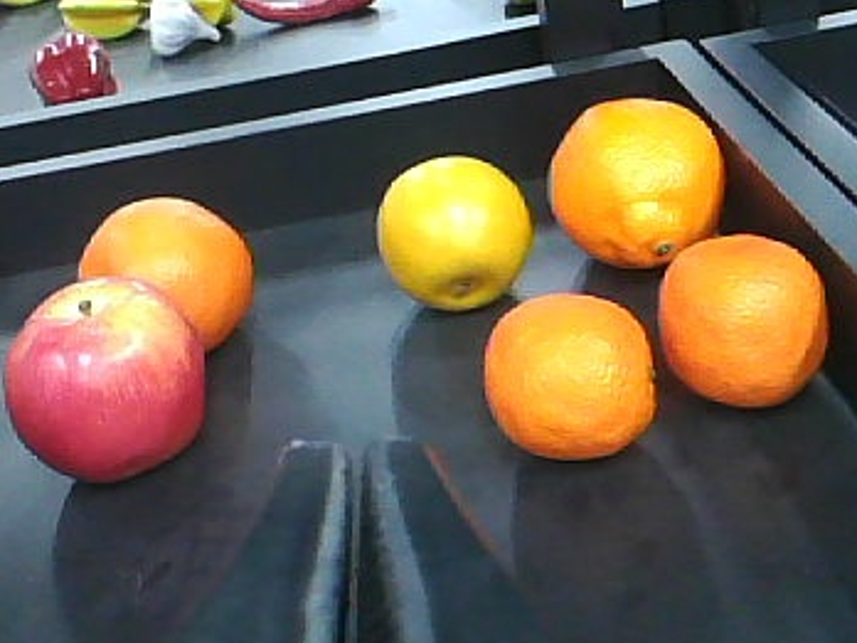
The width across the orange at <567, 358> works out to 2.8 inches.
The true width of the apple at <102, 378> is 3.6 inches.
Seen from the camera, the apple at <102, 378> lies at a depth of 21.8 inches.
The distance separating the orange at <567, 358> and the apple at <102, 378> is roughly 8.3 inches.
